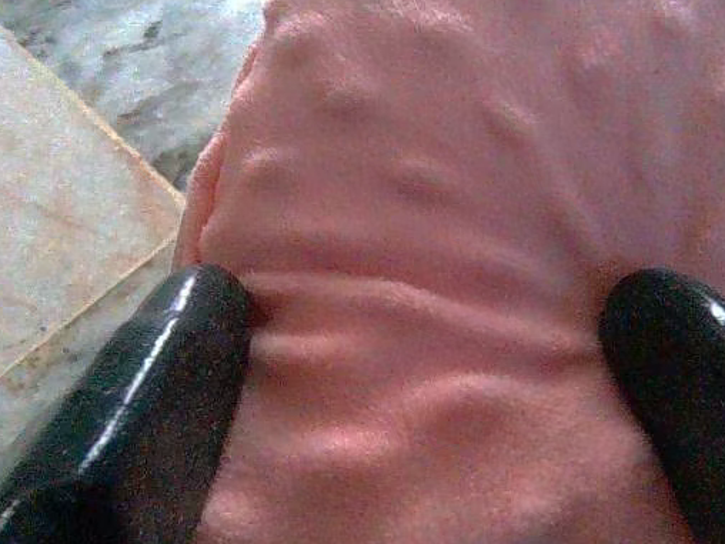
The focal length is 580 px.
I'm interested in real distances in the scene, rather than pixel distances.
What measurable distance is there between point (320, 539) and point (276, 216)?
0.05 m

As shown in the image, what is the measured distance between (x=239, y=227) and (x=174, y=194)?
0.42 m

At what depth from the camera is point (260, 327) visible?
0.09 m

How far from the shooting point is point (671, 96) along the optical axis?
0.310 ft

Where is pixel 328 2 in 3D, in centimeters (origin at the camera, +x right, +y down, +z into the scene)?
(-0.6, -4.7, 10.0)

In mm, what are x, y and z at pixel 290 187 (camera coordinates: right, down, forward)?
(-12, -14, 97)

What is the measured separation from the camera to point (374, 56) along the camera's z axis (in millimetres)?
95

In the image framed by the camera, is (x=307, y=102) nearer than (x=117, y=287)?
Yes

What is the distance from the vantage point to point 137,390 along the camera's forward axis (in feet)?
0.22

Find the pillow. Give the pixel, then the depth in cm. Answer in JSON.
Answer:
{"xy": [505, 204], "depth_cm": 9.4}

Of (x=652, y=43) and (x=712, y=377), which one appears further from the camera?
(x=652, y=43)

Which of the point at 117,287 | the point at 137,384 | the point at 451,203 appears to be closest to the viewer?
the point at 137,384

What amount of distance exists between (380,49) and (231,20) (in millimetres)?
545

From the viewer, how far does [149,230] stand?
48.2 cm

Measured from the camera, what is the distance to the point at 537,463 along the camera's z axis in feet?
0.26

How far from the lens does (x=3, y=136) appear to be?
1.594ft

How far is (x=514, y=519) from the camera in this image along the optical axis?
7.8 centimetres
